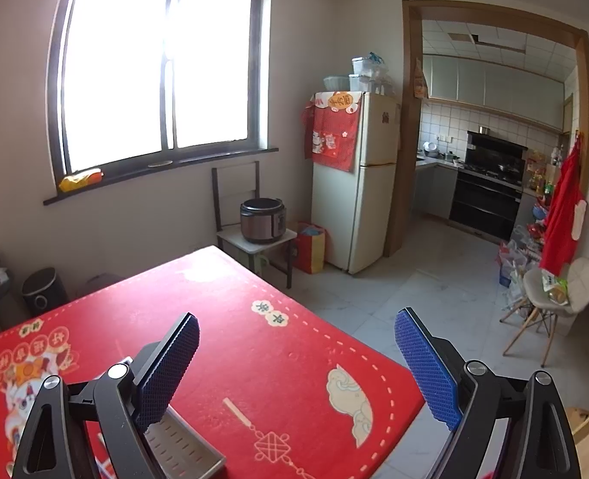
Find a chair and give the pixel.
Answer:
(586, 280)

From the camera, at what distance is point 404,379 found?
0.430m

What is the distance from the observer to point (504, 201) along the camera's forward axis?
241.4cm

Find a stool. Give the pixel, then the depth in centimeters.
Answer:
(247, 244), 156.0 centimeters

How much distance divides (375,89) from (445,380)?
1.930 meters

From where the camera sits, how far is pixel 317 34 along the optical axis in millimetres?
1732

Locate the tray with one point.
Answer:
[187, 451]

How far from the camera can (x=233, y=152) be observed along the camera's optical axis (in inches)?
63.45

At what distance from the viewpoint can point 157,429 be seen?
0.315m

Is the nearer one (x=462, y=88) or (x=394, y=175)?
(x=394, y=175)

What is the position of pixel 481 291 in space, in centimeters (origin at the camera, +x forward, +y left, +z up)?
(179.6, -156.0, -42.6)

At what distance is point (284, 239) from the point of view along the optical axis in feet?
5.321

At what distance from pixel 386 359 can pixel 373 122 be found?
4.967 feet

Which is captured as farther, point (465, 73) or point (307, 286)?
point (465, 73)

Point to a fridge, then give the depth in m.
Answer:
(359, 183), 1.732 m

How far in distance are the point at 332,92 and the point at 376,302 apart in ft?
4.896

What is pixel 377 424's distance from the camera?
1.145ft

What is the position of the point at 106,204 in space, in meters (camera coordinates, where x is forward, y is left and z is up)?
(1.145, 0.989, 0.192)

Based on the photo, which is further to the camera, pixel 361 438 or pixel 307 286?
pixel 307 286

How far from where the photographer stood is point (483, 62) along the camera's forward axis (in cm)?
211.5

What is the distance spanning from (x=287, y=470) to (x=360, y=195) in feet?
5.465
